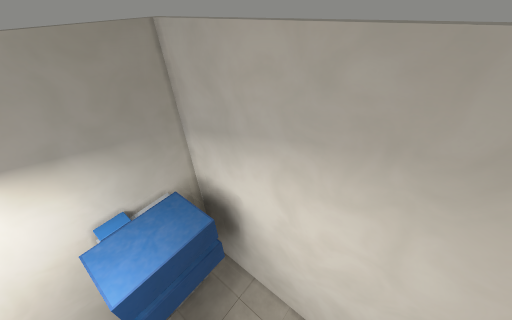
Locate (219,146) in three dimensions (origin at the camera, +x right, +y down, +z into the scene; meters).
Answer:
(-0.276, -0.102, 1.615)

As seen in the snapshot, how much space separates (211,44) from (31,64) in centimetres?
86.5

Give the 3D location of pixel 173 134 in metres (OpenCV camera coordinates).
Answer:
(-0.690, -0.213, 1.788)

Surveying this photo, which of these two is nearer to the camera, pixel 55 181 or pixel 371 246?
pixel 371 246

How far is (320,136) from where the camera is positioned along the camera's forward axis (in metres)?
1.010

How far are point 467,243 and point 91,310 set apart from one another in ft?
8.393

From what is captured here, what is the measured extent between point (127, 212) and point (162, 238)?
500 mm

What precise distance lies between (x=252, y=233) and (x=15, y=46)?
6.250 feet

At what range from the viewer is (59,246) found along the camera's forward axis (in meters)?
1.413

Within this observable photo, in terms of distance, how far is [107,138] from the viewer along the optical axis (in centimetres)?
140.6

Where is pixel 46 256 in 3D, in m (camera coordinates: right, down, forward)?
(-1.346, 0.620, 1.374)

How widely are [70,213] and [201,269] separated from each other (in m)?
0.959

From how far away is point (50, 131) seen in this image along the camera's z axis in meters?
1.171

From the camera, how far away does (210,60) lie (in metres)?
1.223

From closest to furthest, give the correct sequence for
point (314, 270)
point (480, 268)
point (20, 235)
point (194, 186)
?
1. point (480, 268)
2. point (20, 235)
3. point (314, 270)
4. point (194, 186)

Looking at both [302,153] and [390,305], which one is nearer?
[302,153]

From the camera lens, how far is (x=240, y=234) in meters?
2.192

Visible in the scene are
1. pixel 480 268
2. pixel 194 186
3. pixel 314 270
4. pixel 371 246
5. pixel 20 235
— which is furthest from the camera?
pixel 194 186

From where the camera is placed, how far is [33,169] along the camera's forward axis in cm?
117.2

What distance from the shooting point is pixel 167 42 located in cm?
139.1

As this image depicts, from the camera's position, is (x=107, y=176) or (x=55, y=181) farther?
(x=107, y=176)

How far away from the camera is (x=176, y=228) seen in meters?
1.496

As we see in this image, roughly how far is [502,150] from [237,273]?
261.4cm
